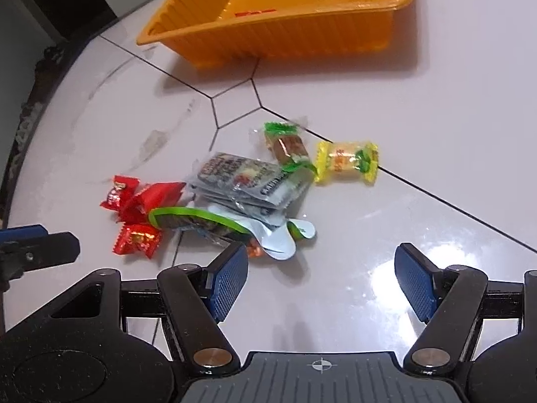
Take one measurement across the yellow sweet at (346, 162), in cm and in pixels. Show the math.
True size ~ 4.6 cm
Edge pixels: (314, 162), (378, 162)
Apparent size = 378 - 314 = 64 px
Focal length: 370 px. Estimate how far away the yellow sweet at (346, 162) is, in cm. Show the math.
Distance = focal length * true size / apparent size = 370 * 4.6 / 64 = 26.6 cm
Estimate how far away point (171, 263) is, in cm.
26.7
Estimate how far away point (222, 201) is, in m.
0.251
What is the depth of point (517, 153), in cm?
23.9
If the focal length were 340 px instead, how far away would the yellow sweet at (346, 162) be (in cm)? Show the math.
Distance = focal length * true size / apparent size = 340 * 4.6 / 64 = 24.4 cm
